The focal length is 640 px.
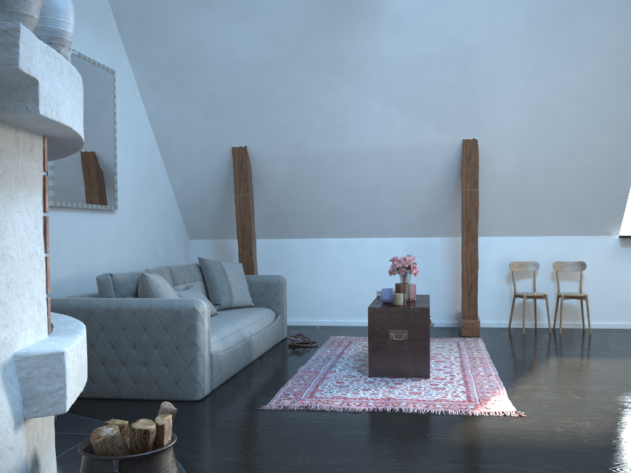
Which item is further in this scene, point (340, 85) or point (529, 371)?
point (340, 85)

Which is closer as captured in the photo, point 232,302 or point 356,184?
point 232,302

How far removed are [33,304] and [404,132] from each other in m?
4.36

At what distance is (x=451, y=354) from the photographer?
5.24m

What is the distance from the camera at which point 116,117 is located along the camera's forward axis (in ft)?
18.5

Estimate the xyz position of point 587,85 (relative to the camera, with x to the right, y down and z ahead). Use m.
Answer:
(2.32, -1.29, 5.45)

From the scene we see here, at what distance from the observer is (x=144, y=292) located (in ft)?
13.8

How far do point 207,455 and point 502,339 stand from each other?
3.74 metres

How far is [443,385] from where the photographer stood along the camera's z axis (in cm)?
418

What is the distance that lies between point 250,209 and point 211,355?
2513mm

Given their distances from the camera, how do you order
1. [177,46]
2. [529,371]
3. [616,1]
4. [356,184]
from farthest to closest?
[356,184]
[177,46]
[616,1]
[529,371]

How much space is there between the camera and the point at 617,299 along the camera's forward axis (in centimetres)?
646

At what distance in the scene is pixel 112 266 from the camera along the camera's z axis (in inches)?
218

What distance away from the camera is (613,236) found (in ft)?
21.2

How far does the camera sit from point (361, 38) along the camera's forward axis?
5444 millimetres

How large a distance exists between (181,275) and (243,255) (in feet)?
4.03

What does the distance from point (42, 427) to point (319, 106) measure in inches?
166

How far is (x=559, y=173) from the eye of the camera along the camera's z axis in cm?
606

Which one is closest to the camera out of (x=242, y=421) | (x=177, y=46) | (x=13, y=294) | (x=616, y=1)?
(x=13, y=294)

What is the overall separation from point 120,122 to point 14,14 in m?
3.98

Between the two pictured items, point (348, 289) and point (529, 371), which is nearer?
point (529, 371)

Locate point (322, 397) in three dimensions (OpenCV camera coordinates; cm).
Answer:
(4, 99, 393)

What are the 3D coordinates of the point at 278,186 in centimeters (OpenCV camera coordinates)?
(-38, -51, 661)
